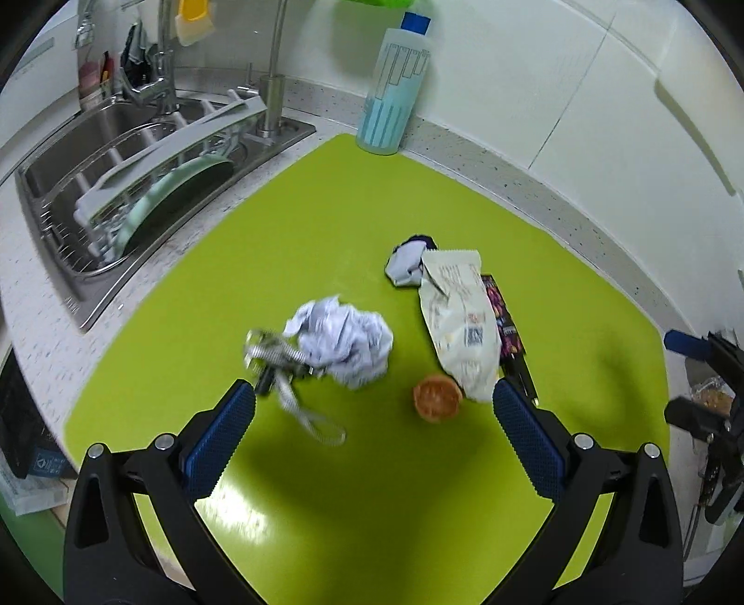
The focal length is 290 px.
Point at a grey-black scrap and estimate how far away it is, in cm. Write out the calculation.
Pixel: (409, 261)
Opposite edges: (392, 252), (421, 266)
Size in the image = sqrt((421 - 392)^2 + (266 - 252)^2) = 32 px
Actual size ≈ 2.6 cm
Depth = focal length * actual size / size in the image = 290 * 2.6 / 32 = 23.6 cm
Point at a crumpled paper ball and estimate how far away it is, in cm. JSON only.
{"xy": [344, 340], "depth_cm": 16.3}
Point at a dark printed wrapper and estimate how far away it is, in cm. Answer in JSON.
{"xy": [504, 321], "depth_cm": 22.7}
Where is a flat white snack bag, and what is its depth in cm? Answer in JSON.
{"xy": [460, 321], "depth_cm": 19.7}
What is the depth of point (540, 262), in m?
0.324
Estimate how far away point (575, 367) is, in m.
0.248
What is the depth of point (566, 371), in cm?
24.3
